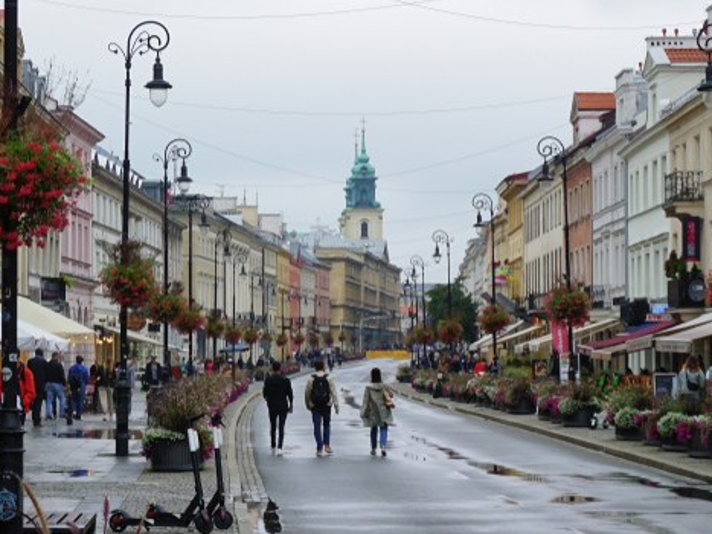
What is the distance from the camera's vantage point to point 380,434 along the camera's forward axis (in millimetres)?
34937

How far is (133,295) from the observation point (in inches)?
1584

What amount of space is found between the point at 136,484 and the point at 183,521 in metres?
6.06

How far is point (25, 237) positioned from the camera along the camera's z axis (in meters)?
16.4

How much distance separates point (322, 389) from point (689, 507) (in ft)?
37.9

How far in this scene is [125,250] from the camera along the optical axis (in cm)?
3992

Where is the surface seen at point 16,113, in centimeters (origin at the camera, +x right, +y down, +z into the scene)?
(-317, -143, 1490)

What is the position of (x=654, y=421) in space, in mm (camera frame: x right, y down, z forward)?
(5499, 2847, 29863)

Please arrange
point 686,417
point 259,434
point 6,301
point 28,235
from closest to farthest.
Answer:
point 6,301 < point 28,235 < point 686,417 < point 259,434

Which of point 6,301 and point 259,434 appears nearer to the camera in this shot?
point 6,301

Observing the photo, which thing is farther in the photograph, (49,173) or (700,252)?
(700,252)

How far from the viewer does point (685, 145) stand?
56999 mm

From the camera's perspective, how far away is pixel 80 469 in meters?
24.3

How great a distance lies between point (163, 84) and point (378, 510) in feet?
47.1

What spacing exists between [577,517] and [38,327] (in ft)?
53.5

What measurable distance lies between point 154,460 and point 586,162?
56.4 metres

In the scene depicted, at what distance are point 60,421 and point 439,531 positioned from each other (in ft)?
87.0

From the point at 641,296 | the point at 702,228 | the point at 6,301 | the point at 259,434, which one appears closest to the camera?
the point at 6,301

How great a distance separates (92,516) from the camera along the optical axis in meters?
12.3

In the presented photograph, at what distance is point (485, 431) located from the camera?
40.2m

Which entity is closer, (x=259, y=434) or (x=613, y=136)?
(x=259, y=434)

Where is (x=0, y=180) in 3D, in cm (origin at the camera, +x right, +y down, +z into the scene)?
(-333, -81, 1496)

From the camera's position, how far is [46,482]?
21.4 meters
